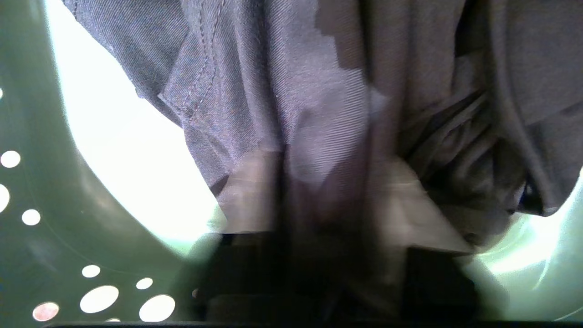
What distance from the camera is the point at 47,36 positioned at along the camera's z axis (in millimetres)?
165

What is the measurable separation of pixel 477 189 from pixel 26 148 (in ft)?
0.808

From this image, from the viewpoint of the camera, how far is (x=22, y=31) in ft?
0.532

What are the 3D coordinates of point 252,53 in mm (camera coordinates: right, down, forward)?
(-11, -31, 84)

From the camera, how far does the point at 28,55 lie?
16.7cm

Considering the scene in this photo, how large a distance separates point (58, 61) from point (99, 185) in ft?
0.262

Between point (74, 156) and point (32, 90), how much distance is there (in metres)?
0.044

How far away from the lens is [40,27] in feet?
0.533

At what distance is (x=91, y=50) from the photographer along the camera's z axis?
0.167 metres

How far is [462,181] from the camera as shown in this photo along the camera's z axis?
11.3cm

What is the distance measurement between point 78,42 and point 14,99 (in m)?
0.053

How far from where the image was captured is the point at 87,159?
19.7cm

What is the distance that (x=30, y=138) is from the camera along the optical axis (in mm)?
183

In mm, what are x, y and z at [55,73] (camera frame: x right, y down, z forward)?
(-138, -52, 174)

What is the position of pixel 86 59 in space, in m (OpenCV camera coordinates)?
(-0.117, -0.059, 0.170)

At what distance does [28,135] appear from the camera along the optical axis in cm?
18.2

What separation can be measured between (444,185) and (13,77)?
232 millimetres

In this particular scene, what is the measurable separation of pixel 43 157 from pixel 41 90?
42 millimetres
